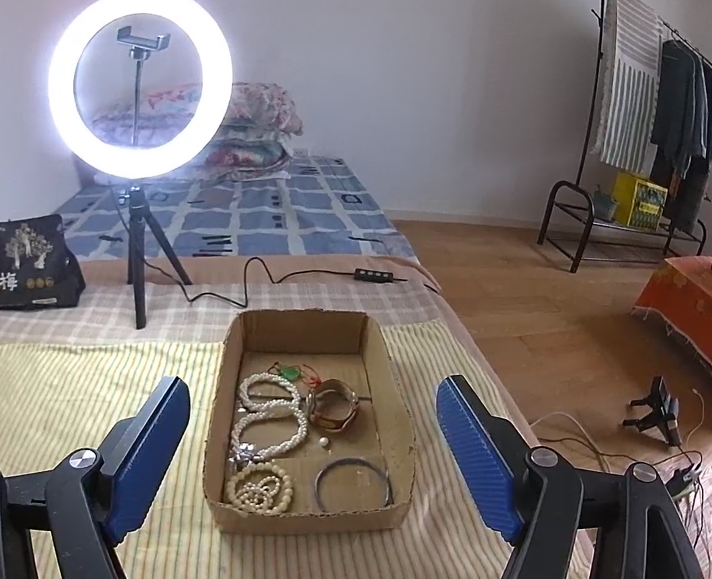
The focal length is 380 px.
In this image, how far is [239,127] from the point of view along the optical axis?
1098 millimetres

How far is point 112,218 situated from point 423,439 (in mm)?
897

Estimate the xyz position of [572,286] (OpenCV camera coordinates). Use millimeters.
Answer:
(966, -6, 1511)

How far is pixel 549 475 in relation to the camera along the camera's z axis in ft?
0.230

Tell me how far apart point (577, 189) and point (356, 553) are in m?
1.814

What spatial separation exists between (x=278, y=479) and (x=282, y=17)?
1669 millimetres

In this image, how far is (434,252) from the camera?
1.636 metres

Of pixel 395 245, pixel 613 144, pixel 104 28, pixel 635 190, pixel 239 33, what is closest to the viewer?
pixel 104 28

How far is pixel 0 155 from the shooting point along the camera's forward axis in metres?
0.574

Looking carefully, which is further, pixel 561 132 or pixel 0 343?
pixel 561 132

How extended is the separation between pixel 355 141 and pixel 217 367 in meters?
1.469

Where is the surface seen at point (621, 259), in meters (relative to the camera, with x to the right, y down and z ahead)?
(1.581, -0.161, 1.867)

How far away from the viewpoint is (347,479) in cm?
32.9

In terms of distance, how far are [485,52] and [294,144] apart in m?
1.047

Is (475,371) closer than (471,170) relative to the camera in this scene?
Yes

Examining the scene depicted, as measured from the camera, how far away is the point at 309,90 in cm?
151.2

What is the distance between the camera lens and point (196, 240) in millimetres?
778

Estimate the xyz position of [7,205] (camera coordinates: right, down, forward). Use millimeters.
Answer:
(-858, -207, 641)

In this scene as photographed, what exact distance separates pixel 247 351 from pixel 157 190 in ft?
2.756

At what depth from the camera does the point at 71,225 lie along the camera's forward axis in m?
0.791

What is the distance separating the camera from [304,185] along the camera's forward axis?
1.222m

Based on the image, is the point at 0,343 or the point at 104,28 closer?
the point at 104,28

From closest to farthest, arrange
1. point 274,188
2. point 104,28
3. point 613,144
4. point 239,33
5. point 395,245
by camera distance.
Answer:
1. point 104,28
2. point 395,245
3. point 274,188
4. point 239,33
5. point 613,144
